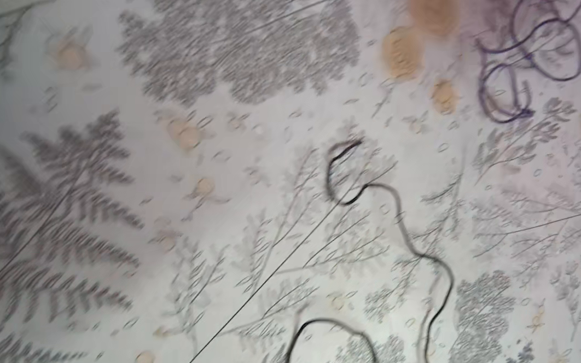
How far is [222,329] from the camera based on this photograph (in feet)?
0.626

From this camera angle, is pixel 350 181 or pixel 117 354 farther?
pixel 350 181

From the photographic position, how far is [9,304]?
0.560 feet

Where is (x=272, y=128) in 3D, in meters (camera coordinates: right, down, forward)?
(-0.009, -0.025, 0.216)

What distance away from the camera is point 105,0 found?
20.5 centimetres

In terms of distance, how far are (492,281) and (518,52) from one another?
0.516ft

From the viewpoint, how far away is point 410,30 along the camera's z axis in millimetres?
251

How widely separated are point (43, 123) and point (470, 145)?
24.6cm

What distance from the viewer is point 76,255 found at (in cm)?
18.1

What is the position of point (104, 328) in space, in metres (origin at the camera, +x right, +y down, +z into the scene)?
(-0.090, 0.068, 0.178)

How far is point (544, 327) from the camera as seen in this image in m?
0.247

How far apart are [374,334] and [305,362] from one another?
46 millimetres

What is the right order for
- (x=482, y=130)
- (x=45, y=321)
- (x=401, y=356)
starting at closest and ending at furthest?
(x=45, y=321) → (x=401, y=356) → (x=482, y=130)

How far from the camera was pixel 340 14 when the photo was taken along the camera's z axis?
23.9 cm

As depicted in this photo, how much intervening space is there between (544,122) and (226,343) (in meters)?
0.269

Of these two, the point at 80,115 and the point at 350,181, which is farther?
the point at 350,181

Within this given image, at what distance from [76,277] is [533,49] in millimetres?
327

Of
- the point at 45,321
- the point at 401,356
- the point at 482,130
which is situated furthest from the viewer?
the point at 482,130

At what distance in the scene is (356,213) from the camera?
22.1cm

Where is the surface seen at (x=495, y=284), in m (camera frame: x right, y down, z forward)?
(0.146, 0.068, 0.241)

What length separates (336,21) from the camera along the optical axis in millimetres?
237

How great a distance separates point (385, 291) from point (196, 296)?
0.370 feet

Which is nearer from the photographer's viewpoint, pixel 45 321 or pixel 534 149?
pixel 45 321
